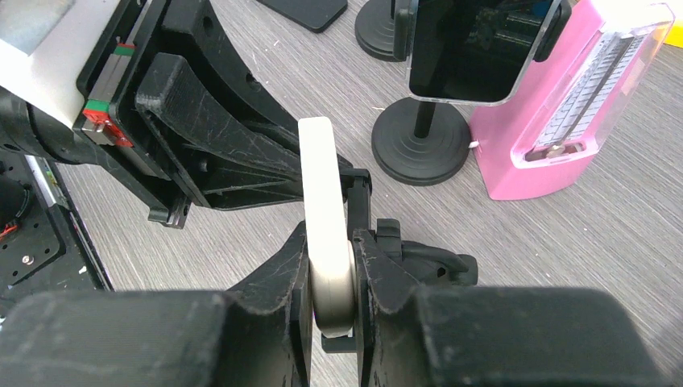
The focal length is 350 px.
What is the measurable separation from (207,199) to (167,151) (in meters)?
0.050

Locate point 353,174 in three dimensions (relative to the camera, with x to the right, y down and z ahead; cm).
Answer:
(0.6, -1.1, 19.4)

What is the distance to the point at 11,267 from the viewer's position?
40.0cm

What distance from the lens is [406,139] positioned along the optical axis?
391 millimetres

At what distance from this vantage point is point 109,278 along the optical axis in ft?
1.293

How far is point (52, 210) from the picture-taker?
0.426 meters

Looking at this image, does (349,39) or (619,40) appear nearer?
(619,40)

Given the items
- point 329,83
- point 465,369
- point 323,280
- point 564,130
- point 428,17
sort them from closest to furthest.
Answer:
point 465,369, point 323,280, point 428,17, point 564,130, point 329,83

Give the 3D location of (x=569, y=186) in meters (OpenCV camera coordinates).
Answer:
(0.243, -0.009, 0.373)

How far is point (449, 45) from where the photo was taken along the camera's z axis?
8.36 inches

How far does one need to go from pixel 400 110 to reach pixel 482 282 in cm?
20.8

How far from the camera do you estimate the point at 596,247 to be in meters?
0.348

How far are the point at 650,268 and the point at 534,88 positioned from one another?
0.731 feet

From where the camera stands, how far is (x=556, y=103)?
26.4 cm

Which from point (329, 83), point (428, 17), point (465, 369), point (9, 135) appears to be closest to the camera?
point (465, 369)

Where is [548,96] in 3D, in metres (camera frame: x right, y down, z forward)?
(0.156, -0.075, 0.264)

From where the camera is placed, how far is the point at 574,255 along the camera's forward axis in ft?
1.139

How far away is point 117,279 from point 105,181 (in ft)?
0.433

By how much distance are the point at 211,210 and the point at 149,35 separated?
1.008 feet

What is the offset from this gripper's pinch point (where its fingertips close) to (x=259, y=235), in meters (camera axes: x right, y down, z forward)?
(-0.091, 0.028, 0.241)

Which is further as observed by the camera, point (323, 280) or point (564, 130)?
point (564, 130)

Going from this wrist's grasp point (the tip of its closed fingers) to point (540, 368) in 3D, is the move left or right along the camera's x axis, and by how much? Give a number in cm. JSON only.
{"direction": "right", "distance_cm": 2.0}

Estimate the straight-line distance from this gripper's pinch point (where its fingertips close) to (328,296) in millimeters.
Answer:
51

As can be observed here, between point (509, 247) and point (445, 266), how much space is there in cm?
8.8

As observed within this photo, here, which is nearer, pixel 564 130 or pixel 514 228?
pixel 564 130

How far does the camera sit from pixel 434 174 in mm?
377

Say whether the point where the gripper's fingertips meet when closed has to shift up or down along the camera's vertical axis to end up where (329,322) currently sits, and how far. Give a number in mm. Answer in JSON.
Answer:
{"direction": "down", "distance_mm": 21}
